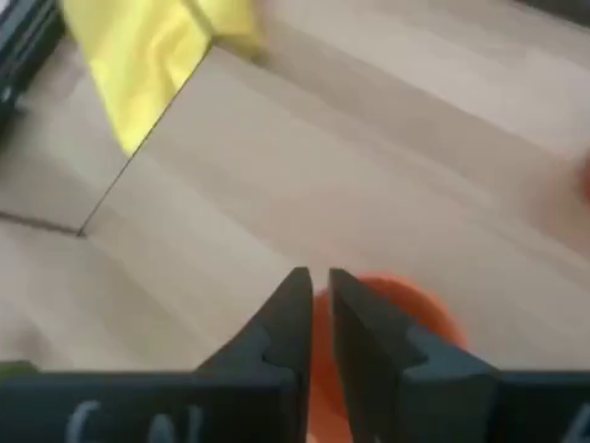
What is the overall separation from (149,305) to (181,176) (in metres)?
0.12

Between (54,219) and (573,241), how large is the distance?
448mm

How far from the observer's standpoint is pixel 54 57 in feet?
1.44

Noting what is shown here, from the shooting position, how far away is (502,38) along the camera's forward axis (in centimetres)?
31.7

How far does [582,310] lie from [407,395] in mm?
246

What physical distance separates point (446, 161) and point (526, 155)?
0.183 feet

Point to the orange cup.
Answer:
(428,315)

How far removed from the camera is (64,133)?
411 millimetres

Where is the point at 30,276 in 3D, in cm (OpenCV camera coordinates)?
(-26.3, 5.4, 38.8)

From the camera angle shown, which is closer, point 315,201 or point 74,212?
point 315,201

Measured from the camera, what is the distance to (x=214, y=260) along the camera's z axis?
298 mm

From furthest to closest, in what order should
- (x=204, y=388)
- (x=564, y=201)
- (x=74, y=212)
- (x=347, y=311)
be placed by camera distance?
(x=74, y=212) → (x=564, y=201) → (x=347, y=311) → (x=204, y=388)

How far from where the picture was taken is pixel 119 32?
39.1 cm

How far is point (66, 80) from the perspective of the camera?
1.396 ft

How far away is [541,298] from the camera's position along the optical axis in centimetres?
24.3

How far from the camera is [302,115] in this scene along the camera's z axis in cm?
30.2

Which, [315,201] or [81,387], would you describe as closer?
[81,387]

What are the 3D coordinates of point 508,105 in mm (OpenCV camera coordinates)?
(163, -89, 306)
